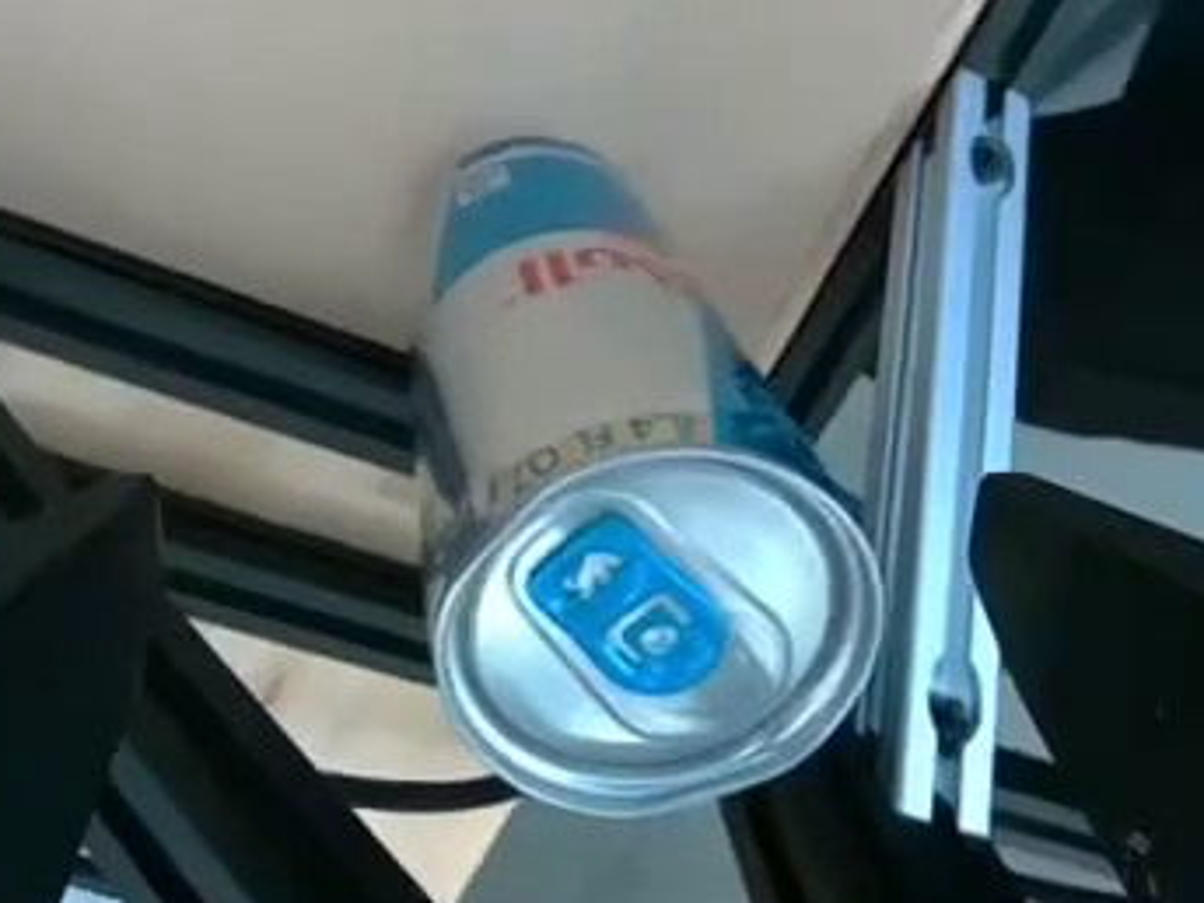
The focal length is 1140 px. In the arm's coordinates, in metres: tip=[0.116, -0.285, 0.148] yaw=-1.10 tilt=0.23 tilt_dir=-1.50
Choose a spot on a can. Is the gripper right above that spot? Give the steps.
Can: at (614, 512)
Where the gripper would land: (368, 133)
Gap right in the picture ≈ 0.016 m
Gap up in the picture ≈ -0.020 m
Picture right, in the arm's axes = (cos(yaw), sin(yaw)) = (cos(-1.10), sin(-1.10)) = (0.454, -0.891)
Picture up, in the arm's axes = (-sin(yaw), cos(yaw)) = (0.891, 0.454)
Move = gap right · picture right + gap up · picture up = 0.016 · (0.454, -0.891) + (-0.020) · (0.891, 0.454) = (-0.011, -0.023) m
Target = tip + move = (0.116, -0.285) + (-0.011, -0.023) = (0.105, -0.308) m
Length of the move = √((-0.011)² + (-0.023)²) = 0.025 m
Lined up (within 0.02 m)? 0.025 ≥ 0.02, so no
